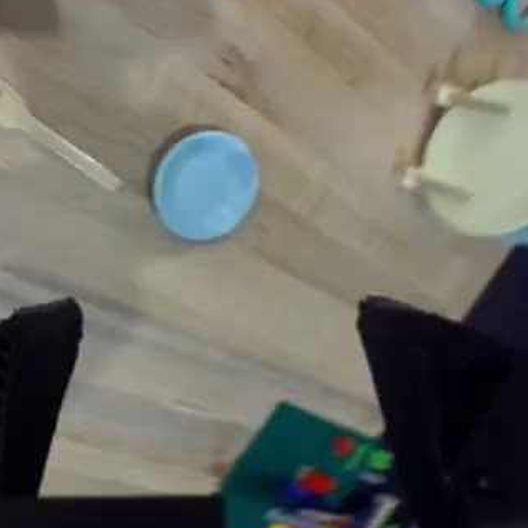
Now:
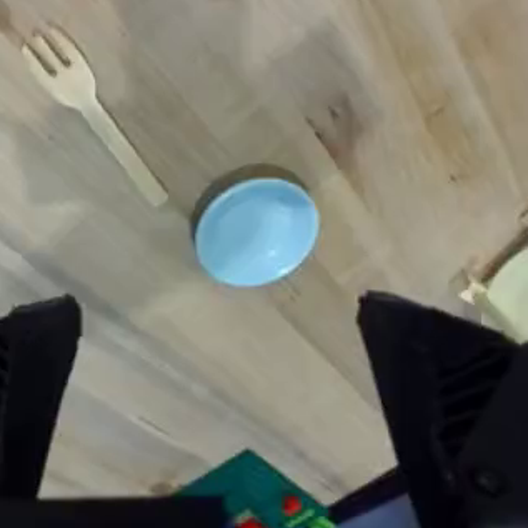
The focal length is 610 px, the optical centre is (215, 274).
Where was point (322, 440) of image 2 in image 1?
[347, 368]
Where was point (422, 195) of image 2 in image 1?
[331, 107]
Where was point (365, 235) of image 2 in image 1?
[299, 159]
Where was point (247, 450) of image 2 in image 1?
[283, 403]
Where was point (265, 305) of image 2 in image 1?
[241, 252]
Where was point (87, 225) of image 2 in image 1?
[63, 229]
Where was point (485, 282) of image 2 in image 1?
[419, 163]
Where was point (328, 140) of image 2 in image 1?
[233, 86]
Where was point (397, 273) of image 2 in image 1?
[341, 185]
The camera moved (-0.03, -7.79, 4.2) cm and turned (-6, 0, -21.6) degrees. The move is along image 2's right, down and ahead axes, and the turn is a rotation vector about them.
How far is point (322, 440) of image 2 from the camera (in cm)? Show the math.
In image 1: (347, 368)
Lens distortion: small
Without the rotation = (347, 368) rotated by (6, 0, 21.6) degrees = (314, 346)
Shift in y = 346 − 440 = -94 px
Pixels from centre = 346 − 274 = 72 px
Depth = (focal length × move down − pixels from centre × move ahead) / shift = (610 × (-7.79) − 72 × 4.2) / (-94) = (-4751.9 − 302.4) / (-94) = -5054.3 / (-94) = 53.8 cm
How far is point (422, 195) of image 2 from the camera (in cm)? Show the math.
In image 1: (331, 107)
Lens distortion: small
Without the rotation = (331, 107) rotated by (6, 0, 21.6) degrees = (402, 95)
Shift in y = 95 − 195 = -100 px
Pixels from centre = 95 − 274 = -179 px
Depth = (focal length × move down − pixels from centre × move ahead) / shift = (610 × (-7.79) − (-179) × 4.2) / (-100) = (-4751.9 − (-751.8)) / (-100) = -4000.1 / (-100) = 40.0 cm
